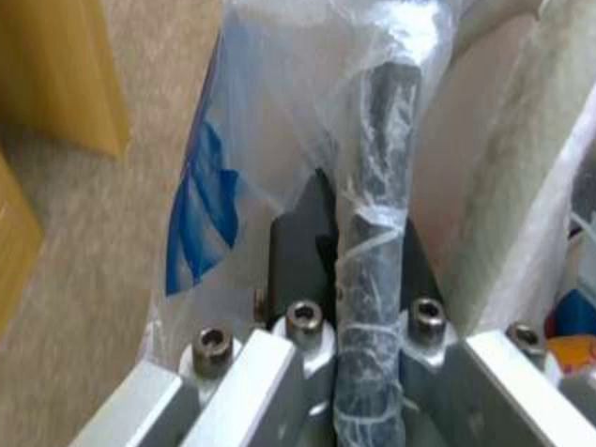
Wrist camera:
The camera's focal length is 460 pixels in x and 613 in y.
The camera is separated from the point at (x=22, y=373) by 16.1 inches.
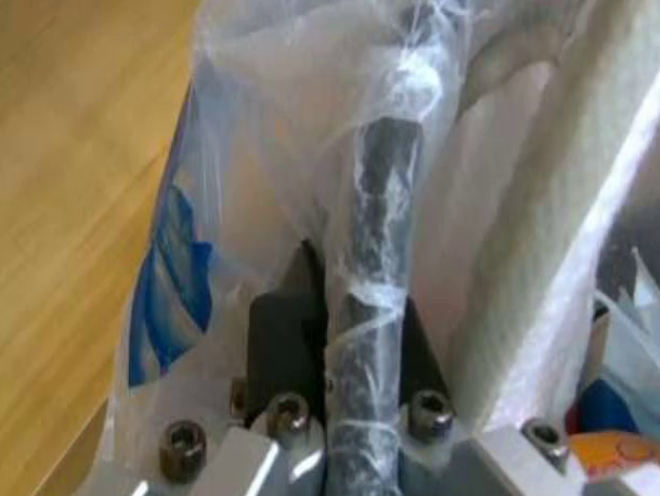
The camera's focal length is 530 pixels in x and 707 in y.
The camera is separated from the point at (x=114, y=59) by 14.2 inches.
